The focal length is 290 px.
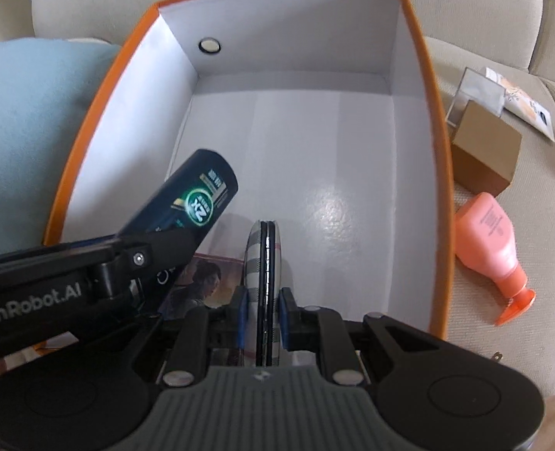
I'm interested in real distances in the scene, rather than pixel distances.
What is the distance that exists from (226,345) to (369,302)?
0.13 metres

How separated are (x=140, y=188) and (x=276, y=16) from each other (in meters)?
0.19

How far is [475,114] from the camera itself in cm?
17.2

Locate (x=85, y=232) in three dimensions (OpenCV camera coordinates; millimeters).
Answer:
(-136, 4, 169)

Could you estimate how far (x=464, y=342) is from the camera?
0.17 metres

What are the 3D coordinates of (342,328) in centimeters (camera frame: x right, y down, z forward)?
(1.9, 3.0, 7.9)

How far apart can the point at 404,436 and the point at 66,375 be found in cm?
7.6

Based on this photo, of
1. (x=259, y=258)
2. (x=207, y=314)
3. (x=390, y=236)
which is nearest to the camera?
(x=207, y=314)

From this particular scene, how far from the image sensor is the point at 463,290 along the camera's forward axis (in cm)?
18.6

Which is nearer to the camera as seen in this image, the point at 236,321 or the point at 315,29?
the point at 236,321

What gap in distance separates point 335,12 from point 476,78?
0.13m

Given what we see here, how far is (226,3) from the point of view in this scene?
0.590 ft

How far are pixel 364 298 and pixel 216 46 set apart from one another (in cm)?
25.4

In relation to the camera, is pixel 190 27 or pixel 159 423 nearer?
pixel 159 423

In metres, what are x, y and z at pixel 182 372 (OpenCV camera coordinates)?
(-0.022, 0.034, 0.057)

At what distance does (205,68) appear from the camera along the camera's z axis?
257mm

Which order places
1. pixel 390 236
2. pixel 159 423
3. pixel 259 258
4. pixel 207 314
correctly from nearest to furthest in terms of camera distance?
pixel 159 423, pixel 207 314, pixel 259 258, pixel 390 236

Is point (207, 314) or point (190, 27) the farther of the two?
point (190, 27)

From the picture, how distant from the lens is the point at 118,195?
199mm

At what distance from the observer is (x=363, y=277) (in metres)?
0.19

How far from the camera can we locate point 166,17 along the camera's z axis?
19.1 centimetres

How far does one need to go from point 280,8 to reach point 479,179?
20.7cm

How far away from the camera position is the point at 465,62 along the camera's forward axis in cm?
24.9
